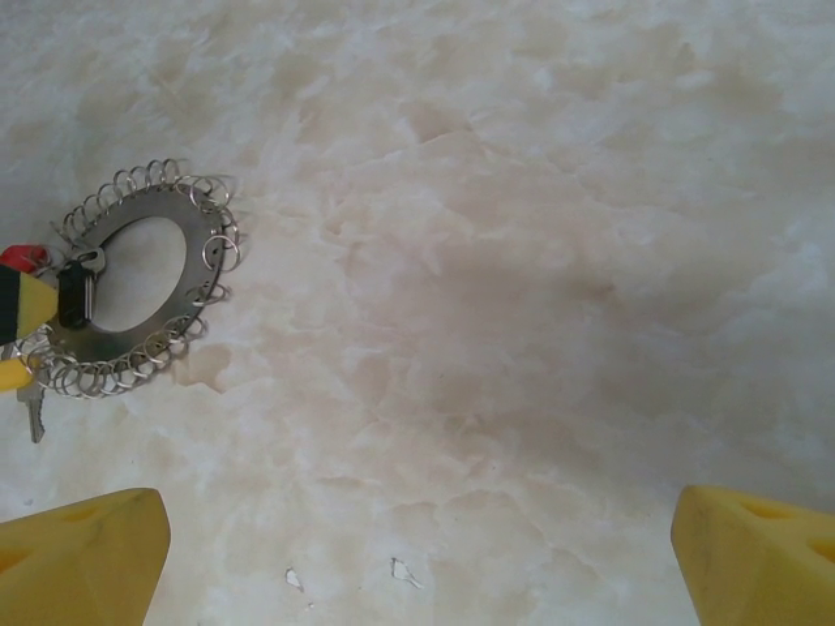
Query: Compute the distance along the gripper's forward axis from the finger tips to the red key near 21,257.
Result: 0.289 metres more.
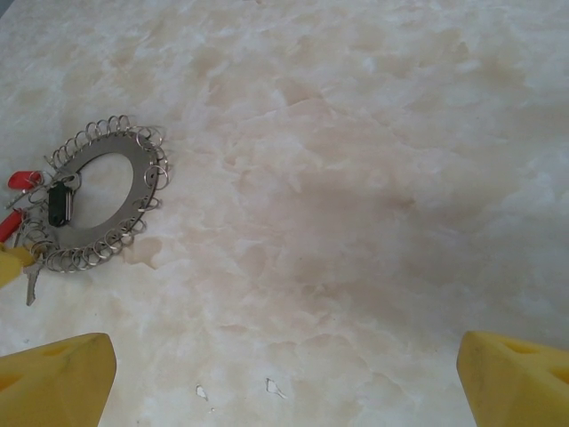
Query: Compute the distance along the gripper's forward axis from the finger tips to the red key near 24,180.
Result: 0.297 metres more.
